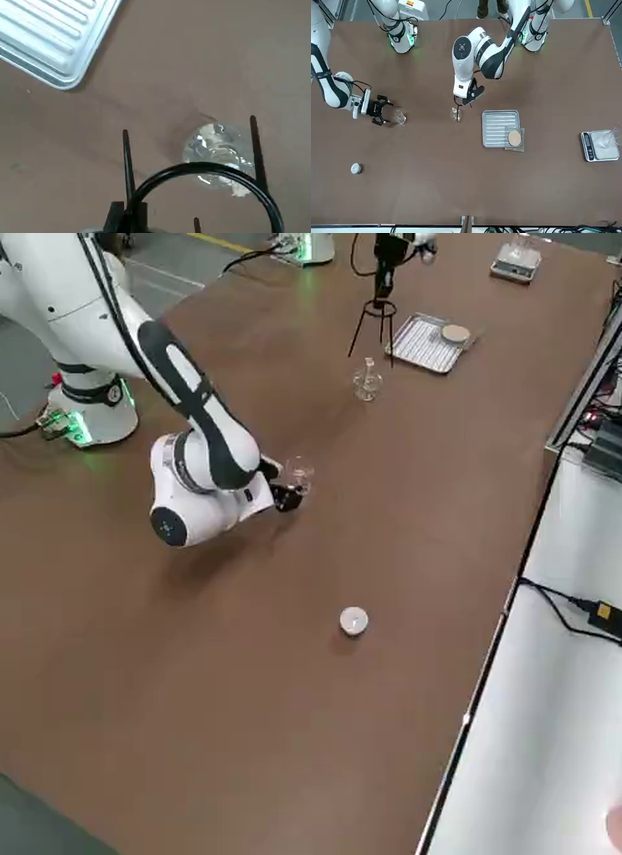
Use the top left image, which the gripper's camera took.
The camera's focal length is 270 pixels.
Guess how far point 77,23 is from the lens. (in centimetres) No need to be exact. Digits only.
32
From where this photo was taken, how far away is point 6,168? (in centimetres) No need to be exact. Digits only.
36
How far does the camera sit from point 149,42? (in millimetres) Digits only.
327
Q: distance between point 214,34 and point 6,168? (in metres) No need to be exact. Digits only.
0.33
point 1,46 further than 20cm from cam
yep
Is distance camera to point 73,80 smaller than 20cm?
nope
